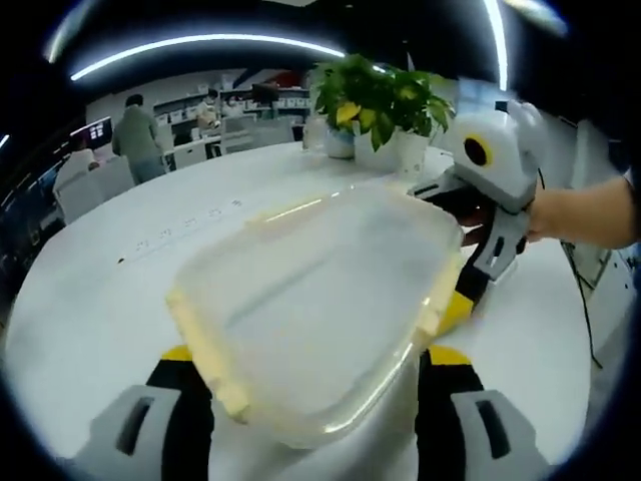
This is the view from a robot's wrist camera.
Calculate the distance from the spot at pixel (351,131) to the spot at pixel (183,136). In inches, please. approx. 195.5 inches
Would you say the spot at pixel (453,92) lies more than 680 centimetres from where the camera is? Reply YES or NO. NO
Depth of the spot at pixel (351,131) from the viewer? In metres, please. approx. 0.512 metres
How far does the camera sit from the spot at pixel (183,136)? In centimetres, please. approx. 362.7 centimetres
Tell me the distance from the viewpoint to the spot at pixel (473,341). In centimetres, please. approx. 12.7 centimetres
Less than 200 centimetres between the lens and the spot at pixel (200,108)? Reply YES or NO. NO
